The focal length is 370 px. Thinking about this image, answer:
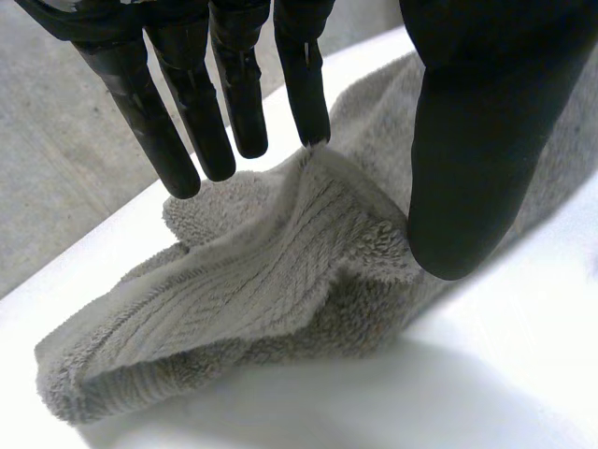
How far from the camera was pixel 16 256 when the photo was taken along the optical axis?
54.8 cm

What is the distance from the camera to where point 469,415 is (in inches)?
7.57

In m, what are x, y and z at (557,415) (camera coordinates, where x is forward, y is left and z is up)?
(0.177, -0.125, -0.092)

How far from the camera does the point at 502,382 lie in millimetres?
197

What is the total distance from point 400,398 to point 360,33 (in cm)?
112.4

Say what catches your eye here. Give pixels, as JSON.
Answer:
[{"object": "towel", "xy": [263, 282]}]

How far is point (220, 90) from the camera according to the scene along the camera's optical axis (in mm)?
786

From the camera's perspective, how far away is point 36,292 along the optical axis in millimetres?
504

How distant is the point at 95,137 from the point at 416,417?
639mm

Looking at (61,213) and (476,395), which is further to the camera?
(61,213)

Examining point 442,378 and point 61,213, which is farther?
point 61,213

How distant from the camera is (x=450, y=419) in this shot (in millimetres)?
194

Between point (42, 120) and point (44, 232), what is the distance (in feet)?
0.57

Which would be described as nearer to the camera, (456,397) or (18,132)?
(456,397)

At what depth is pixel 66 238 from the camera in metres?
0.59

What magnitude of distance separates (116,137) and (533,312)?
659 mm

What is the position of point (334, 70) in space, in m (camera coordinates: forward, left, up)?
(0.735, -0.070, 0.316)

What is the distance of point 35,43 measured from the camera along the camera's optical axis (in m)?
0.56
